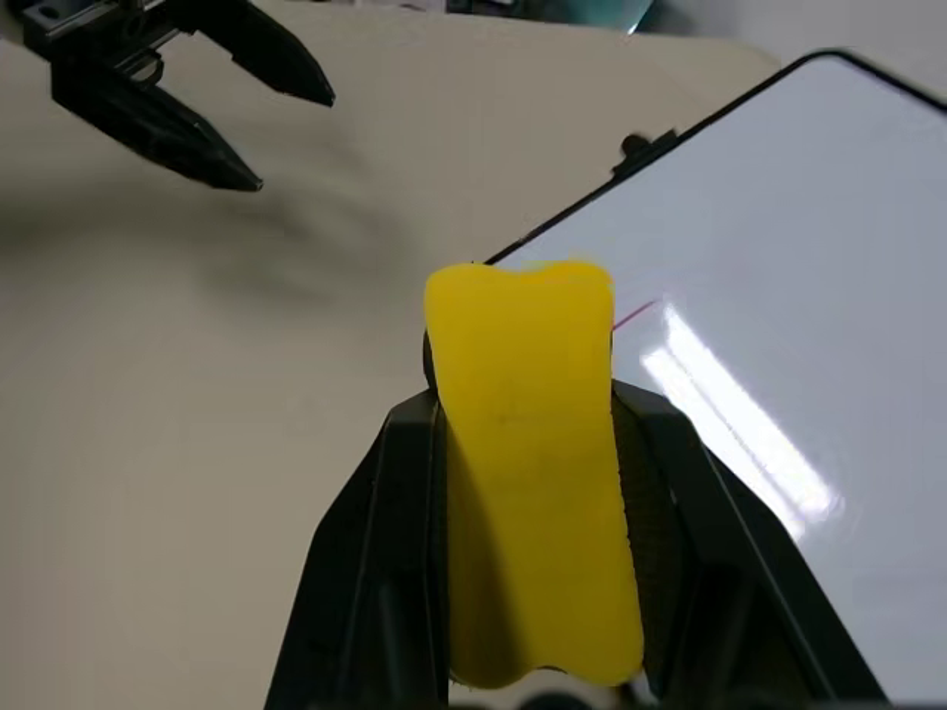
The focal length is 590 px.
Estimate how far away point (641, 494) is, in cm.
7.6
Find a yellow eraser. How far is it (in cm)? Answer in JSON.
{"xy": [540, 570], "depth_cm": 8.1}
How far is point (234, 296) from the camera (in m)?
0.298
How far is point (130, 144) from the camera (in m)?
0.239
